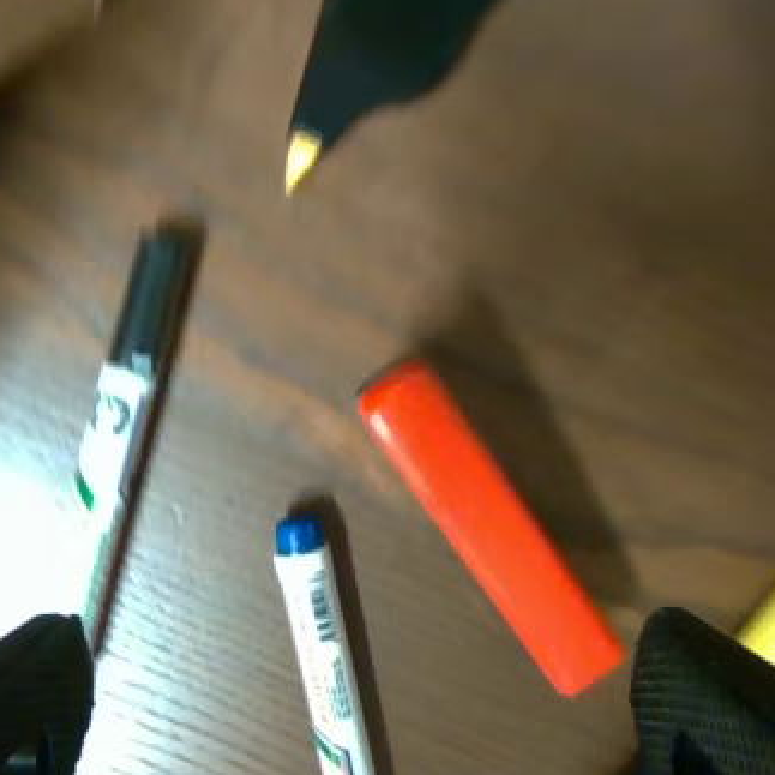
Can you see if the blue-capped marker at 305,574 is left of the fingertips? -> yes
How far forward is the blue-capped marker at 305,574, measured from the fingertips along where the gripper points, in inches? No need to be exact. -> Looking down the gripper's axis, the fingertips are behind the blue-capped marker at 305,574 by 4 inches.
